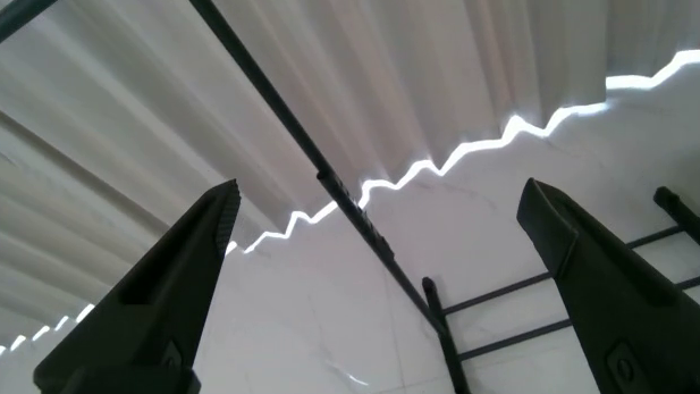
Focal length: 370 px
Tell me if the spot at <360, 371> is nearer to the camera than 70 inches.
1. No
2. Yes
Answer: 2
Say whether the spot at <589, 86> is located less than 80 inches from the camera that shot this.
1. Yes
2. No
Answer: 1
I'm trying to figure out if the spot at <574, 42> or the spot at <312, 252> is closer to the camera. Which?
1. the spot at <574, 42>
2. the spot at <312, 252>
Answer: 1
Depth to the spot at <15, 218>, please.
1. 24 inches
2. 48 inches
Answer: 2
